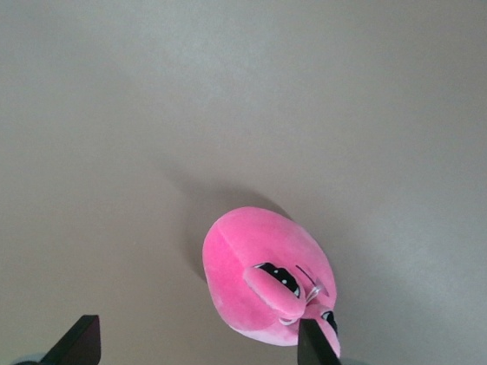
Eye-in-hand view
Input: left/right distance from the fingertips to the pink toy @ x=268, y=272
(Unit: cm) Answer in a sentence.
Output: With respect to the gripper tips, the lateral displacement of the pink toy @ x=268, y=272 is 5.5 centimeters to the right.
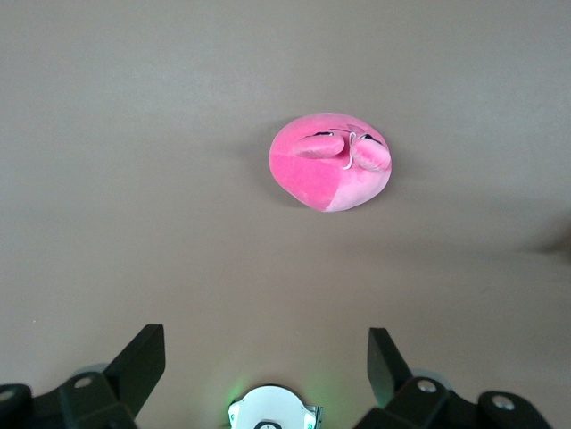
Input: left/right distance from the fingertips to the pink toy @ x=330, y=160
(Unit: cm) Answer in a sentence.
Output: With respect to the gripper tips, the lateral displacement of the pink toy @ x=330, y=160 is 6.5 centimeters to the right.
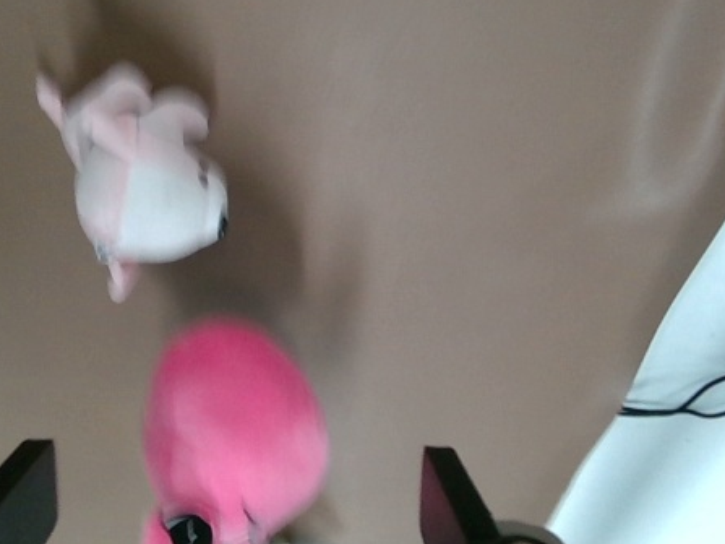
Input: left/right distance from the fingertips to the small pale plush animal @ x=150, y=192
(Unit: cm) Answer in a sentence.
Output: With respect to the gripper tips, the lateral displacement of the small pale plush animal @ x=150, y=192 is 8.5 centimeters to the left.
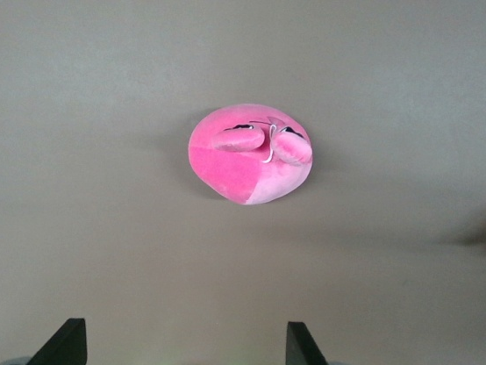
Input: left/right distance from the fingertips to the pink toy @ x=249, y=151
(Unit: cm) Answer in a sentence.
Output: With respect to the gripper tips, the lateral displacement of the pink toy @ x=249, y=151 is 6.2 centimeters to the right.
